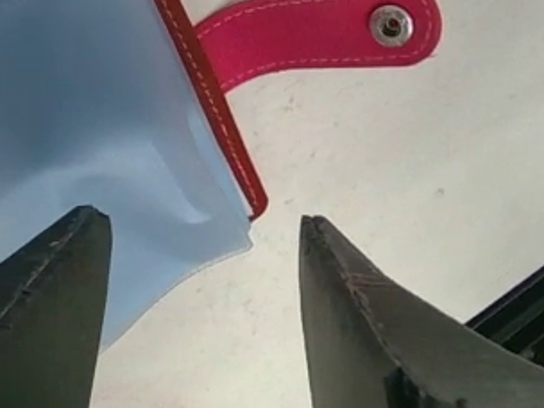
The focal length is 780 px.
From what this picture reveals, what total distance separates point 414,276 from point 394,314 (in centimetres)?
21.2

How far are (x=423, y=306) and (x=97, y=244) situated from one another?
67 millimetres

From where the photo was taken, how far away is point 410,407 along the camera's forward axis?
0.064 m

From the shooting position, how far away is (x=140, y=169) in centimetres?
17.4

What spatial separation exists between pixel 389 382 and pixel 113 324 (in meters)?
0.136

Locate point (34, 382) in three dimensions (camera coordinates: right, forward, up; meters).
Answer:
(-0.030, 0.099, -0.023)

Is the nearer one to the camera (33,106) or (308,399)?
(33,106)

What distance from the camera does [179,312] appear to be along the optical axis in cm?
22.8

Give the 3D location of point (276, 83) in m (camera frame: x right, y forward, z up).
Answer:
(0.001, 0.202, 0.032)

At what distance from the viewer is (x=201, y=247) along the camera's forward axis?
0.202 metres

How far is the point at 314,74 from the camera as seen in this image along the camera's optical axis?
208 millimetres

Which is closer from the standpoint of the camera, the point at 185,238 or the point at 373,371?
the point at 373,371

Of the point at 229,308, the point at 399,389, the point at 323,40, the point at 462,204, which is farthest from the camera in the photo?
the point at 462,204

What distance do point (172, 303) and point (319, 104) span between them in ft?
0.230

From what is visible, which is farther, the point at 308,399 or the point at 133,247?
the point at 308,399

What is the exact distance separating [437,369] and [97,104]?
4.05 inches

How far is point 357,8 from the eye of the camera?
0.169 metres

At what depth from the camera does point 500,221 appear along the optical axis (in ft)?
1.063

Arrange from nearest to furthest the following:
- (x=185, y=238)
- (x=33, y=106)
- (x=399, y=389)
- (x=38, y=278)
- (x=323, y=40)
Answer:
(x=399, y=389), (x=38, y=278), (x=33, y=106), (x=323, y=40), (x=185, y=238)

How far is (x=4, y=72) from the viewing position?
0.476 ft

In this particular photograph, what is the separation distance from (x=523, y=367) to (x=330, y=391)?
0.034 meters

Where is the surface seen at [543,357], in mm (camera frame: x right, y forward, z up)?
(137, 409, -77)

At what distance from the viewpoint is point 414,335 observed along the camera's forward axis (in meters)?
0.090
